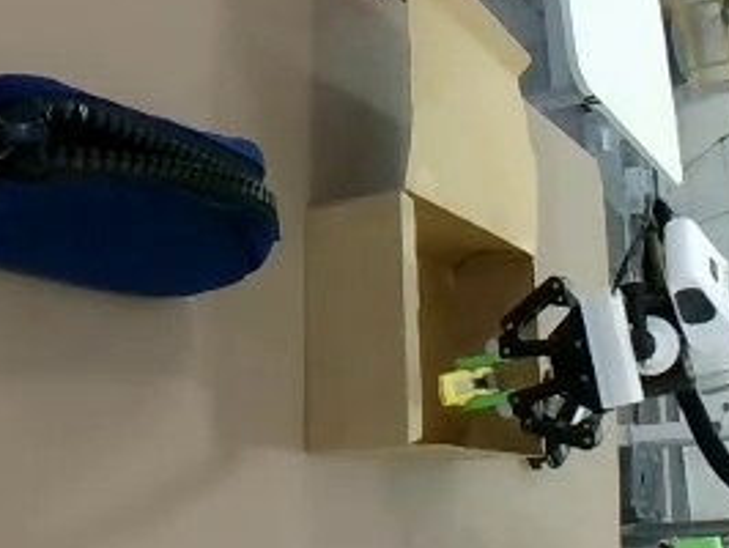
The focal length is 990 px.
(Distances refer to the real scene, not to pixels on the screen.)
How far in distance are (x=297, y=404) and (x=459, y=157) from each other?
0.762 ft

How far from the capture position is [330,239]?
726mm

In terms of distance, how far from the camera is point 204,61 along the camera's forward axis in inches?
25.85

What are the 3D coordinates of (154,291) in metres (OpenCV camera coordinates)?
(-0.121, 0.010, 0.562)

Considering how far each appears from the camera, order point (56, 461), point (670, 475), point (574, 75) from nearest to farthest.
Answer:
1. point (56, 461)
2. point (574, 75)
3. point (670, 475)

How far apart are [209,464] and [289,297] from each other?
14.7 centimetres

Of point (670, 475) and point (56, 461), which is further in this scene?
point (670, 475)

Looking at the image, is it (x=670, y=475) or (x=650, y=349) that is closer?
(x=650, y=349)

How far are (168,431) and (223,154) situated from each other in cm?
17.9

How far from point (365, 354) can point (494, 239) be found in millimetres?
200

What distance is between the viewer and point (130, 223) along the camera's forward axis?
1.611 ft

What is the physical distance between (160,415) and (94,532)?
8.8 cm

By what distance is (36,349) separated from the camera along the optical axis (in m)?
0.507

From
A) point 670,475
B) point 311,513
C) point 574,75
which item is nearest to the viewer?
point 311,513

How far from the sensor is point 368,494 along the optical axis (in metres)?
0.762

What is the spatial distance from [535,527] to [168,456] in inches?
22.10

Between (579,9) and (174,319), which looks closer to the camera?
(174,319)

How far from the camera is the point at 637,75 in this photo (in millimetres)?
1589

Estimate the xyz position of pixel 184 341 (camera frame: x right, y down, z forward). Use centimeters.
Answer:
(-11.2, 4.1, 60.9)

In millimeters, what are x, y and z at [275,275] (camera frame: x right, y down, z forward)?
(-63, 1, 698)

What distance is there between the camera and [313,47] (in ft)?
2.542

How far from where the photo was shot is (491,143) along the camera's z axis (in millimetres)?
830

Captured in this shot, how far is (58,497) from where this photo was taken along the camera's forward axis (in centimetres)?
50.5
